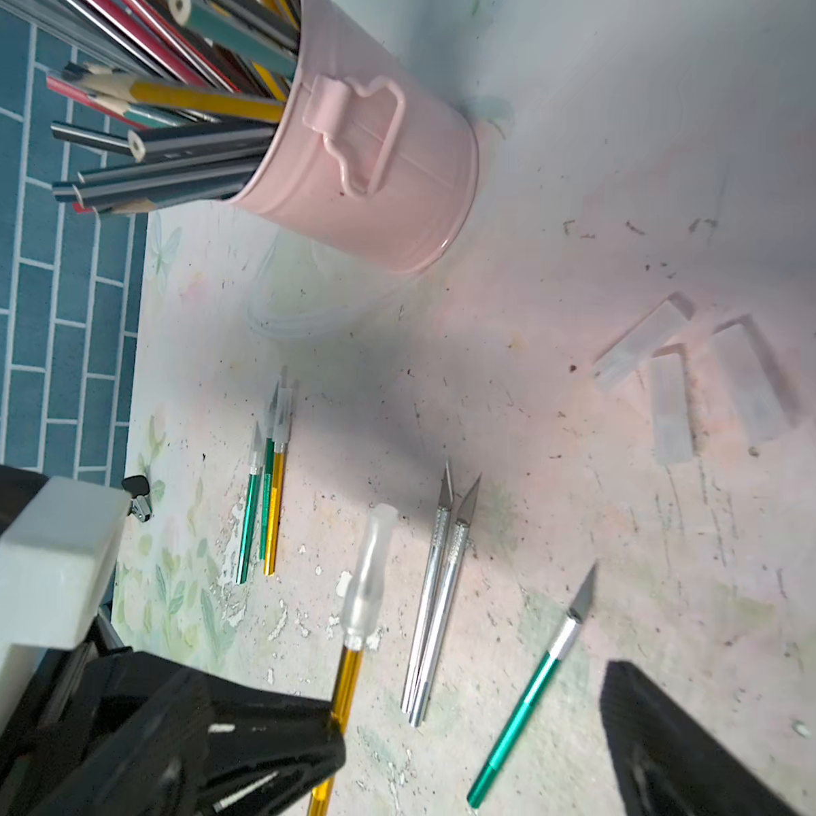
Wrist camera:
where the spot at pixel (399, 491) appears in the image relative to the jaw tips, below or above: Above
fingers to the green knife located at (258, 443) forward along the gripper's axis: 11.0 inches
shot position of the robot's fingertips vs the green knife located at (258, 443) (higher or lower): Lower
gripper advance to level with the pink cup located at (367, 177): 6.6 inches
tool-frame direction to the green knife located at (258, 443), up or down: Down
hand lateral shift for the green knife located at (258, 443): Left 4.6 inches
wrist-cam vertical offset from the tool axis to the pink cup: Up 3.5 inches
